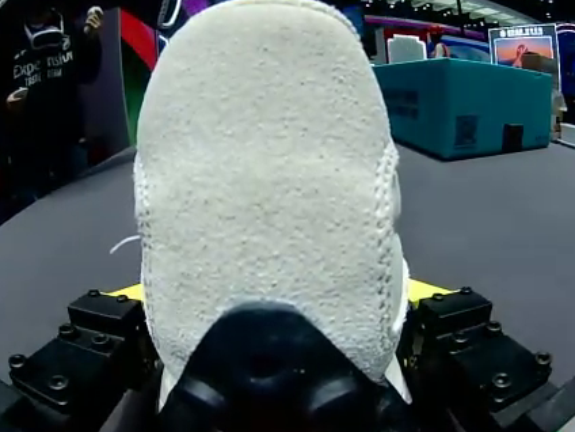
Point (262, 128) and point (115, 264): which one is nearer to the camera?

point (262, 128)

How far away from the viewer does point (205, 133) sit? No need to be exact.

around 6 cm

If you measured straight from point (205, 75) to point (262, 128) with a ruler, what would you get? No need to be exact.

around 2 cm

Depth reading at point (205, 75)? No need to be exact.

around 6 cm

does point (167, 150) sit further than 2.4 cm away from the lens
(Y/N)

Y

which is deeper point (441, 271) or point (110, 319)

point (441, 271)

